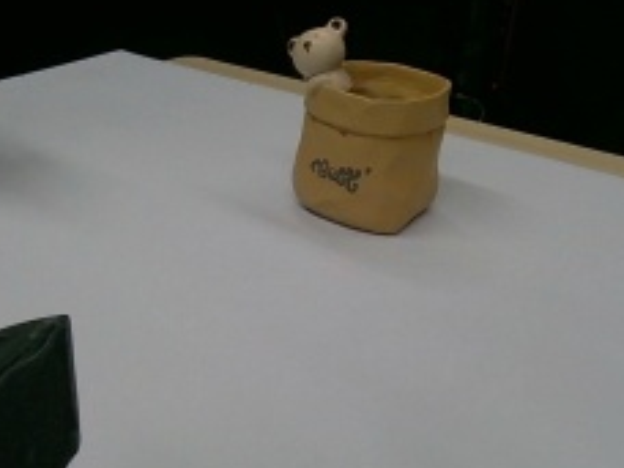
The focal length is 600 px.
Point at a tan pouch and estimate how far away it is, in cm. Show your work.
Location: (373, 127)
Edge pixels: (302, 134), (437, 157)
Apparent size = √((437 - 302)² + (157 - 134)²) = 137 px
True size ≈ 7.5 cm
Distance = focal length × true size / apparent size = 600 × 7.5 / 137 = 32.8 cm
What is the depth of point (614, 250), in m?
0.32
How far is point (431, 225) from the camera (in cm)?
34.5
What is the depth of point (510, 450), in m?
0.21
